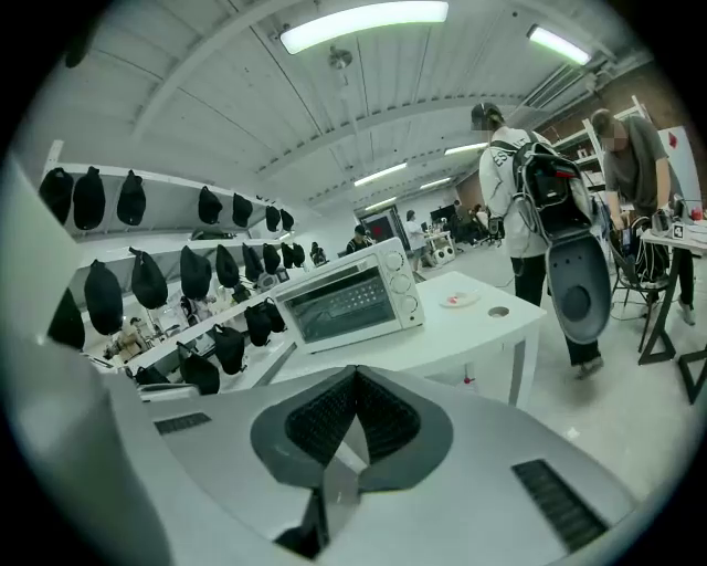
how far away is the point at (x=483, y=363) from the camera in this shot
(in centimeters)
97.9
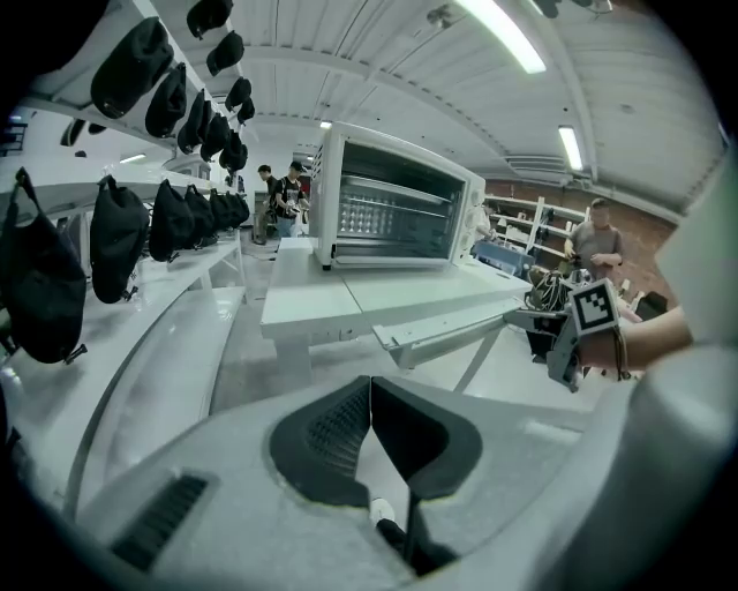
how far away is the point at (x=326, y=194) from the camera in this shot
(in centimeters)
27.4
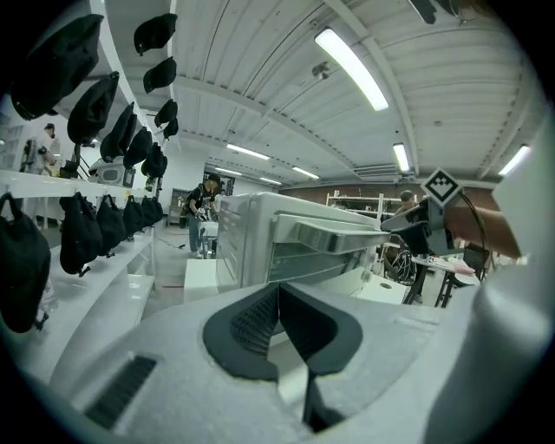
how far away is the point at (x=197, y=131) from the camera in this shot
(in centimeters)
286.8
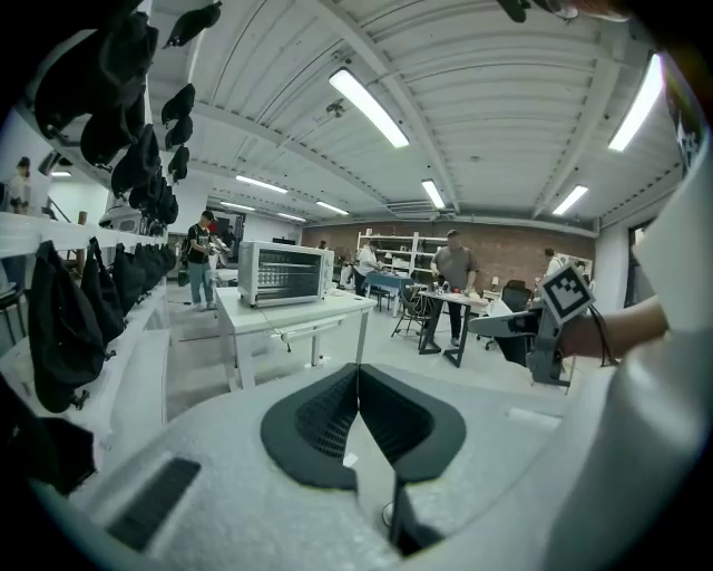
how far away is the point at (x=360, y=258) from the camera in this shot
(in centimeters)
372.0
